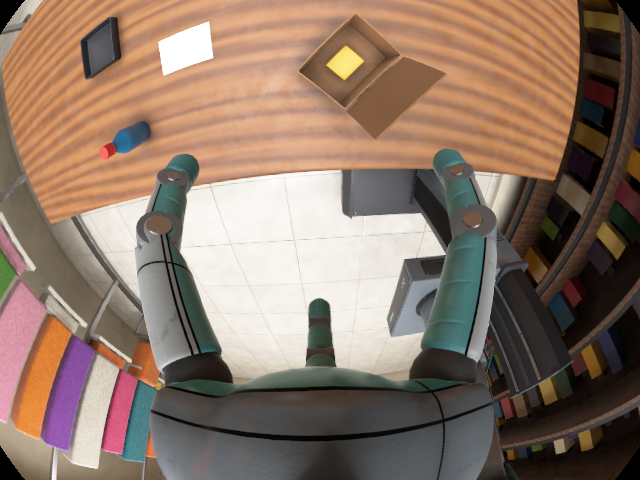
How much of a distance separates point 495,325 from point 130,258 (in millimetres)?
2752

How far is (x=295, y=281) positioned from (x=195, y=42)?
1849mm

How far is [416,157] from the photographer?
0.500 m

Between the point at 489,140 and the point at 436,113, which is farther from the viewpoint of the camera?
the point at 489,140

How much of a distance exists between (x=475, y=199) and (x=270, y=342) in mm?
3150

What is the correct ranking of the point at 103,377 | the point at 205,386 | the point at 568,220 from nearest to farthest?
the point at 205,386, the point at 568,220, the point at 103,377

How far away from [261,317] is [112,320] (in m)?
2.740

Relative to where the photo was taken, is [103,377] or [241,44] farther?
[103,377]

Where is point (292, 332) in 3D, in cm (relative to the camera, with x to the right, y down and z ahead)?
(-33.3, 112.0, 261.1)

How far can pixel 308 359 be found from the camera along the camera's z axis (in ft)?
0.412

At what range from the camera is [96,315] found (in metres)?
1.508

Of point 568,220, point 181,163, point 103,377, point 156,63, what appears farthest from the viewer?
point 103,377

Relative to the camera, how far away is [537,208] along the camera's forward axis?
117.5 cm

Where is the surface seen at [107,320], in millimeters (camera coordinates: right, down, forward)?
(-3352, 1270, 2348)

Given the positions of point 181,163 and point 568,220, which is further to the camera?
point 568,220

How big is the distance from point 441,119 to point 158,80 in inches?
26.17

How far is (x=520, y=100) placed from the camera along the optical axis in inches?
14.34

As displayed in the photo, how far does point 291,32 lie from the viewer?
31.6 centimetres

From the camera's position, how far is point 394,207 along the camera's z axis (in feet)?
3.973

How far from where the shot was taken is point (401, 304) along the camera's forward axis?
0.581 meters

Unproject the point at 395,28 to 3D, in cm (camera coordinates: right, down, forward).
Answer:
(15.3, -42.8, 30.6)

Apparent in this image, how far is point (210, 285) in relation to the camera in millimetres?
2010

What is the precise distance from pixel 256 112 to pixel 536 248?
2.317 meters
